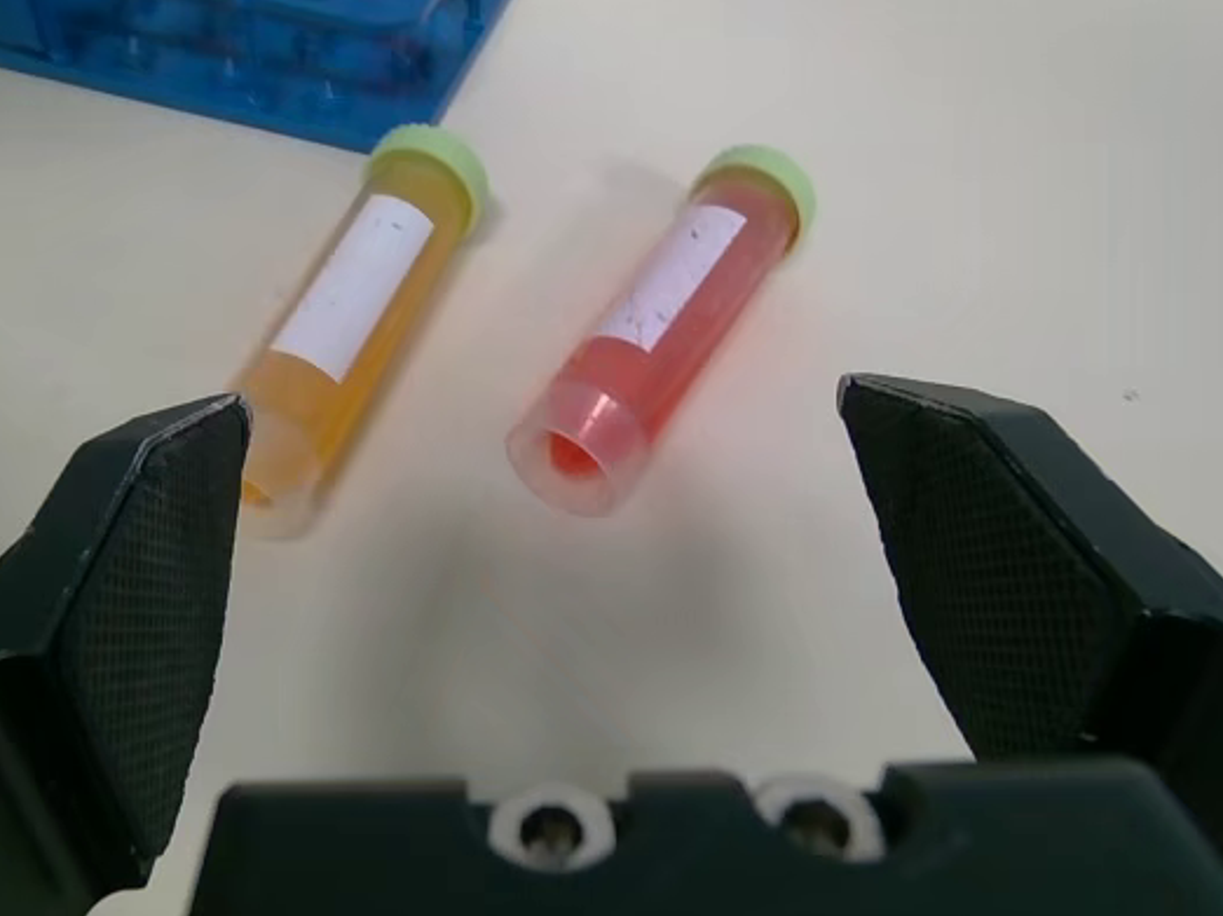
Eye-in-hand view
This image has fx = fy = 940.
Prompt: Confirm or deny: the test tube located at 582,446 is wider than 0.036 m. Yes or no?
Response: No.

